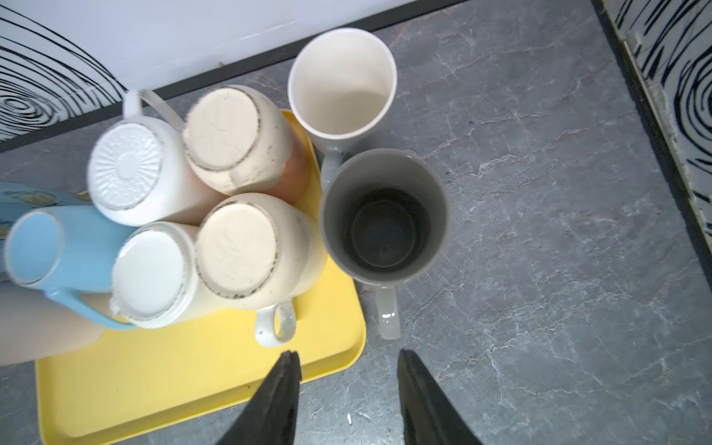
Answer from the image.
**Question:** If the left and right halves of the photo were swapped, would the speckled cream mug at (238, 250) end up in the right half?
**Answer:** yes

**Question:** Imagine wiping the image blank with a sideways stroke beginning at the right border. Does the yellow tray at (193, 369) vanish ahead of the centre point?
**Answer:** no

